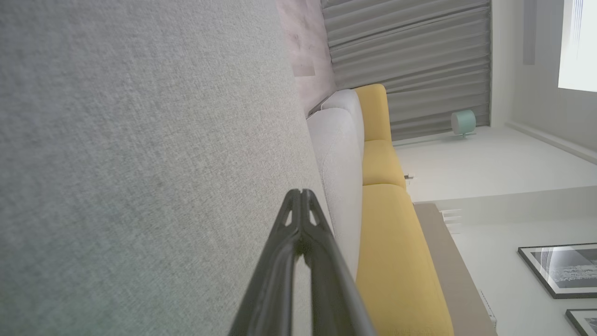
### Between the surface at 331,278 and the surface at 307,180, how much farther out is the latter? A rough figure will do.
1ft

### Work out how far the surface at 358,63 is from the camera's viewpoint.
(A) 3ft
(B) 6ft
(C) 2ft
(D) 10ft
D

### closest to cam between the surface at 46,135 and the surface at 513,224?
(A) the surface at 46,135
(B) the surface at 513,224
A

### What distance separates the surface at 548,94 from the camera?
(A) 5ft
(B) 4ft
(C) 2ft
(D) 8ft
D

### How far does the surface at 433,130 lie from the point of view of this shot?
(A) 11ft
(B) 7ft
A

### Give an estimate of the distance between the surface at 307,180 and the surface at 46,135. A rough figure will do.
1ft

